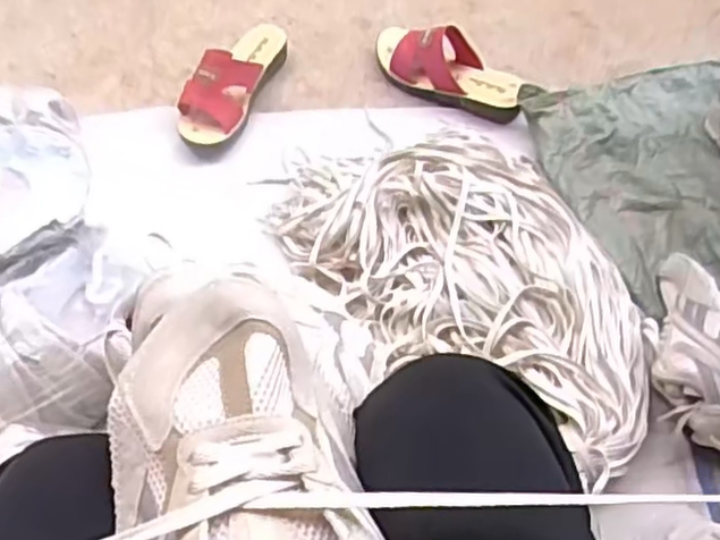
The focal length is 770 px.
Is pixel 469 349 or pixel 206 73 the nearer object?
pixel 469 349

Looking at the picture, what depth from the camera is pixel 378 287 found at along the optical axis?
2.882ft

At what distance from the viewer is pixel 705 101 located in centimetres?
109.5

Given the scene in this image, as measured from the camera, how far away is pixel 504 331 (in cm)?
81.1

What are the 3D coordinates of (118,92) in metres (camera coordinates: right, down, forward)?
(-0.349, -0.256, 1.106)

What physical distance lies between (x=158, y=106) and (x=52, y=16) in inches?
11.48

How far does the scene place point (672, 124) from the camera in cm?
106.9

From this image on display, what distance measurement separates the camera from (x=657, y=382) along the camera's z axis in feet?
2.67

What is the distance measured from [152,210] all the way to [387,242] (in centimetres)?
29.3

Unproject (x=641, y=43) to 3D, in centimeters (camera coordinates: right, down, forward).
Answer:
(43.3, -34.9, 117.9)

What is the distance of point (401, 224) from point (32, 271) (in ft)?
1.35

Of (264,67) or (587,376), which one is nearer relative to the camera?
(587,376)

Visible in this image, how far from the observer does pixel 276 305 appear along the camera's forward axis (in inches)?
14.93

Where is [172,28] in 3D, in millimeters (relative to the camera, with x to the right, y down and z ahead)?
(-285, -367, 1167)

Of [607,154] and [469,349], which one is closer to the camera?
[469,349]

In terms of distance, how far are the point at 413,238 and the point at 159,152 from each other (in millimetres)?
361

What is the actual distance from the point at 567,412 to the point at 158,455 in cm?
52.2

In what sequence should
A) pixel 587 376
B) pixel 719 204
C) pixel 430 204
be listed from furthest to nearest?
1. pixel 719 204
2. pixel 430 204
3. pixel 587 376

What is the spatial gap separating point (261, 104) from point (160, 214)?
0.24 metres

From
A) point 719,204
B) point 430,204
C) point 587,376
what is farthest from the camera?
point 719,204

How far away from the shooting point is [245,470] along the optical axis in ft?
1.06

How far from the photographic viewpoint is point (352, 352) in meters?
0.49

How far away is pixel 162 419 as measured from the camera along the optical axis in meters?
0.34
